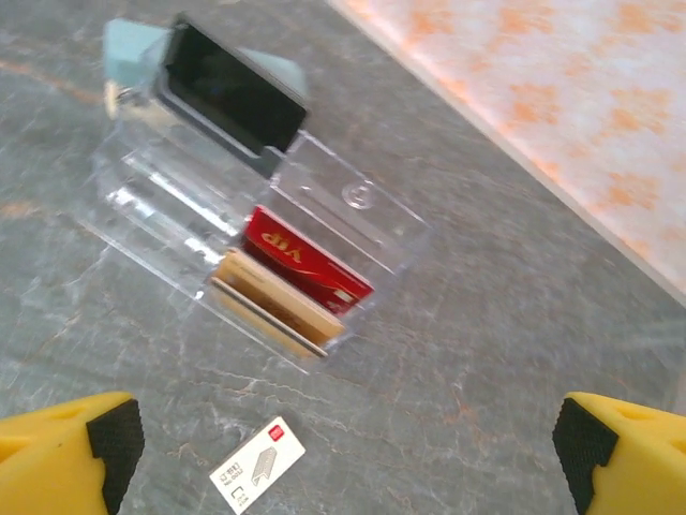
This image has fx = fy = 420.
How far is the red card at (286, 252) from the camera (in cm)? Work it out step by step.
Real size ≈ 8.6 cm
Edge pixels: (247, 224), (356, 303)
Size in pixels = √((356 − 247)² + (303 − 224)²) = 135 px
Depth = focal length × real size / size in pixels = 420 × 8.6 / 135 = 26.8 cm
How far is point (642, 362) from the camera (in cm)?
42.7
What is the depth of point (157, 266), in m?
0.30
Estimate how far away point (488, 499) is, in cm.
32.7
